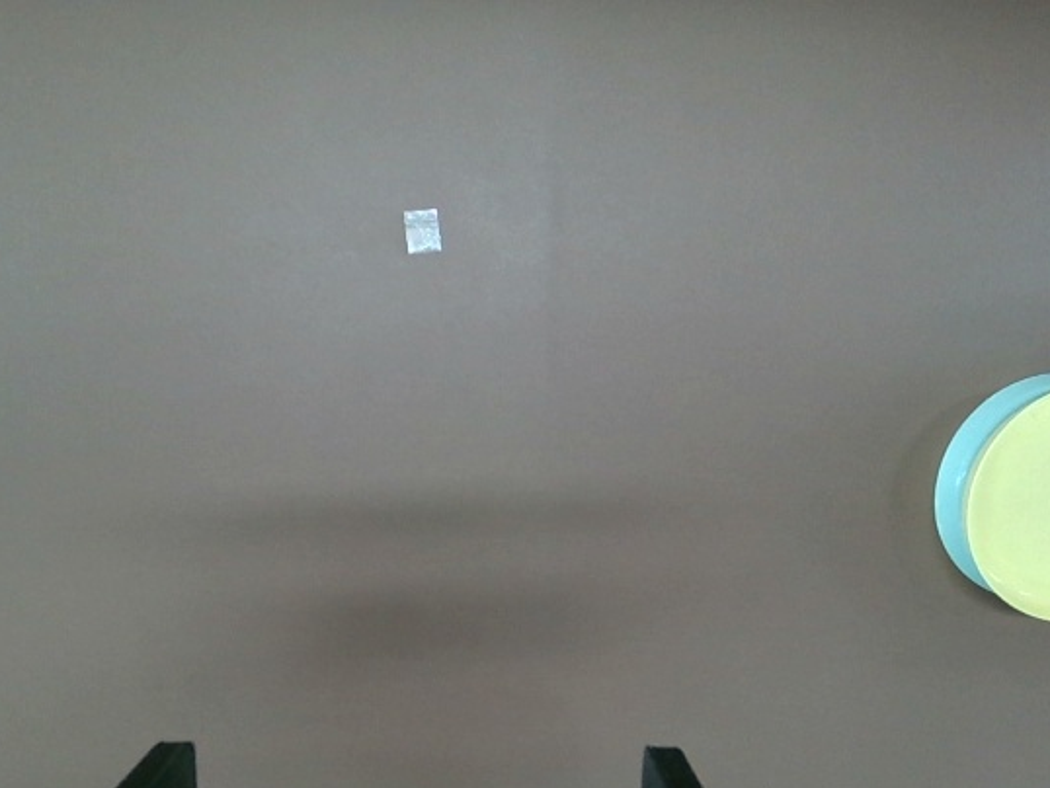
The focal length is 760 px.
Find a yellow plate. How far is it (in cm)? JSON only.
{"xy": [1039, 504], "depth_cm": 55.7}
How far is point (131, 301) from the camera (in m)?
0.542
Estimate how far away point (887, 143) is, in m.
0.540
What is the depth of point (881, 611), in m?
0.605
